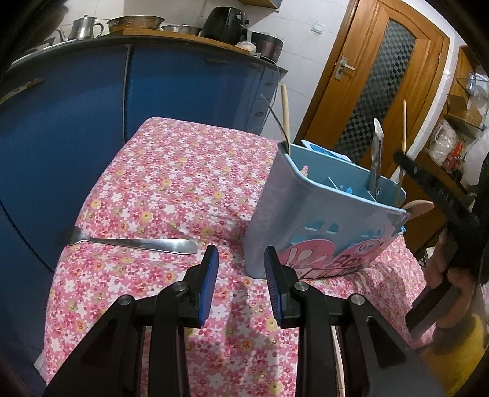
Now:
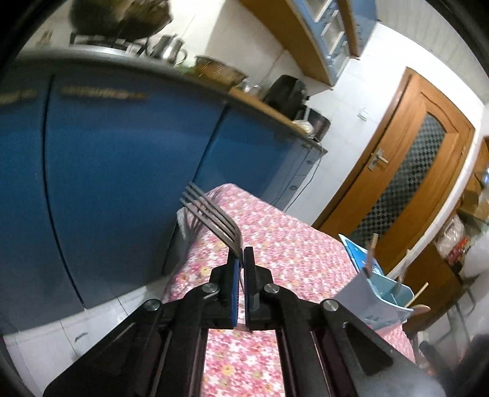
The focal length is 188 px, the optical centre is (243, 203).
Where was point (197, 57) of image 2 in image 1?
[107, 22]
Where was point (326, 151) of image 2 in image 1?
[285, 71]
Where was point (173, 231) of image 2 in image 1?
hidden
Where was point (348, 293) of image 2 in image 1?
[270, 189]
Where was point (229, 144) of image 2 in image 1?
[149, 82]
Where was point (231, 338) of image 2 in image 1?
[112, 274]
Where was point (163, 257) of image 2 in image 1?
hidden
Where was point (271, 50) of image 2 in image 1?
out of view
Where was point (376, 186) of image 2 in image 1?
[348, 95]
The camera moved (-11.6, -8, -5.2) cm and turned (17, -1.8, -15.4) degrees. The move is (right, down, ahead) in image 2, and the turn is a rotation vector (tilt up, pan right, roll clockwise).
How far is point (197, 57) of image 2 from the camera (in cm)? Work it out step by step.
In image 1: (107, 22)
Lens distortion: too large to triangulate
Estimated depth: about 50.8 cm
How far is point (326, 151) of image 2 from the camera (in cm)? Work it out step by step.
In image 1: (285, 71)
Lens distortion: too large to triangulate
Estimated depth: about 141.6 cm
